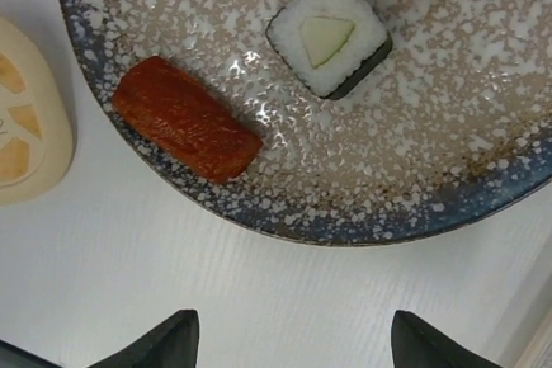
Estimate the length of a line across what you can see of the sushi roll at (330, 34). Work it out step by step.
True size ≈ 4.0 cm
Endpoints: (293, 70), (366, 1)
Size in the image = √((366 − 293)² + (70 − 1)²) = 100 px
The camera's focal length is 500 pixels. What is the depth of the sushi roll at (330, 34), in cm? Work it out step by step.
Distance from the camera = focal length × true size ÷ size in the image = 500 × 4.0 ÷ 100 = 20.0 cm
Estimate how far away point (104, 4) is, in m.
0.24
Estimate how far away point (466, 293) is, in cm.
25.0
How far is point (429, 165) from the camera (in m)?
0.23
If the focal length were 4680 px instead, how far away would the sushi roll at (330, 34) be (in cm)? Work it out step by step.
Distance from the camera = focal length × true size ÷ size in the image = 4680 × 4.0 ÷ 100 = 187.2 cm
